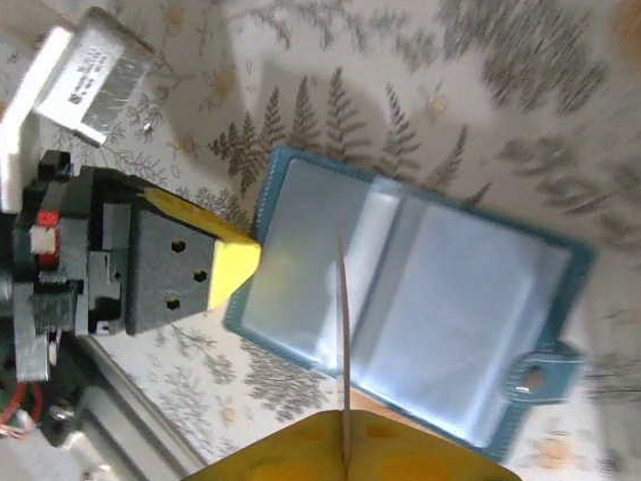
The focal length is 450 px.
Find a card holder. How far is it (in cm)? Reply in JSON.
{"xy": [463, 292], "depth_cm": 20.0}
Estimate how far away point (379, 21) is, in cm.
21.5
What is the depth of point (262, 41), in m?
0.243
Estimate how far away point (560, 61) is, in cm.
18.4
